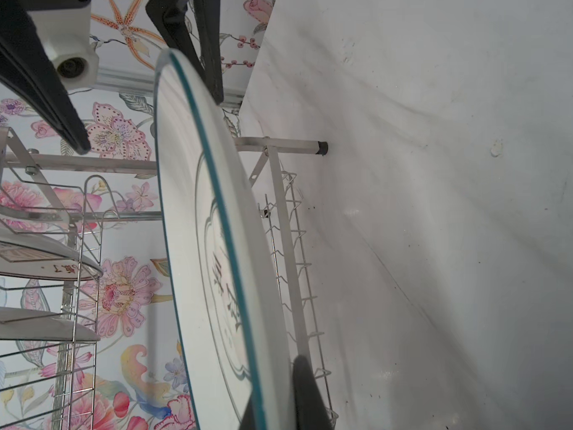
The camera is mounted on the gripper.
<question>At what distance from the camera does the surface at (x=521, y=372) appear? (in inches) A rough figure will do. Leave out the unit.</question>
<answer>7</answer>
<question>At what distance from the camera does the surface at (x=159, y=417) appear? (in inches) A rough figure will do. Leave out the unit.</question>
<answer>21</answer>
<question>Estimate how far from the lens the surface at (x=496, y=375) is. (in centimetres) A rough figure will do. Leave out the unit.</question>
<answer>19</answer>
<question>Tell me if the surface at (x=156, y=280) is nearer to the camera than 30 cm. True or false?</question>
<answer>False.</answer>
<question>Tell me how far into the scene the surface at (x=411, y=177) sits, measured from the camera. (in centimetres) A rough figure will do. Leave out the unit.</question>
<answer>25</answer>
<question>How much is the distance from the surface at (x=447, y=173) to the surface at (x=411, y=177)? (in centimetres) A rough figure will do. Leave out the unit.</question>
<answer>3</answer>
